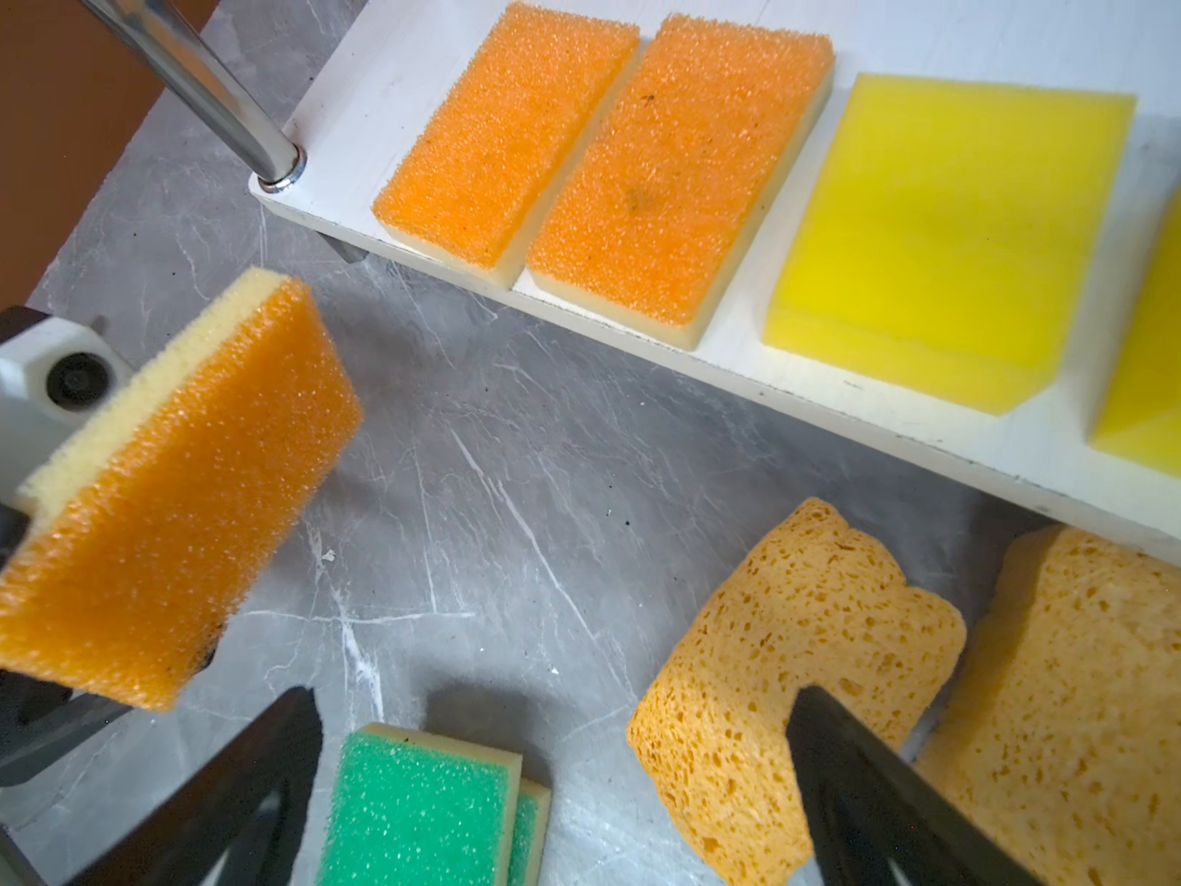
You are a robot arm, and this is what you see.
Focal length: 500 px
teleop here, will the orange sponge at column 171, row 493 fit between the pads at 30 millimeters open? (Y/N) N.
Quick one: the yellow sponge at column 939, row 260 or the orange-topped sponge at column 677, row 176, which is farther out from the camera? The orange-topped sponge, I'd say.
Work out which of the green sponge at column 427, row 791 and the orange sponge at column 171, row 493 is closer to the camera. The orange sponge is closer to the camera.
